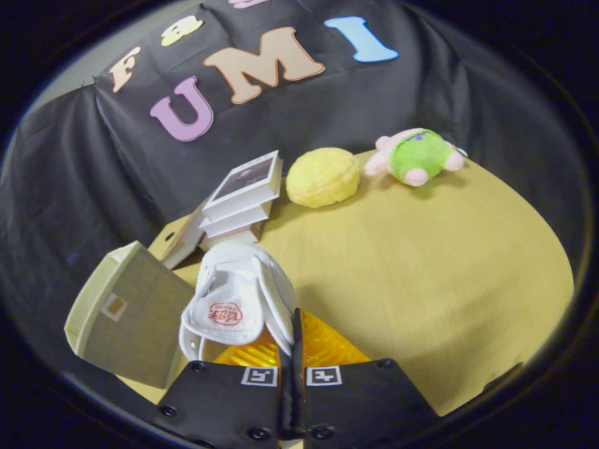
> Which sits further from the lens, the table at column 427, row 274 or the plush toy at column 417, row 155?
the plush toy
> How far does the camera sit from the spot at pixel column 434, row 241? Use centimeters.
around 25.5 cm
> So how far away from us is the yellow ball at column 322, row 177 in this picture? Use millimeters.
around 384 mm
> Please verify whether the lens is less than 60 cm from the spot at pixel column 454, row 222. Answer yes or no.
yes
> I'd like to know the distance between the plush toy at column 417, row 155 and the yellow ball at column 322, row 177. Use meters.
around 0.191 m
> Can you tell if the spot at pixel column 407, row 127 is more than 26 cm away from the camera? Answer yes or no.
yes
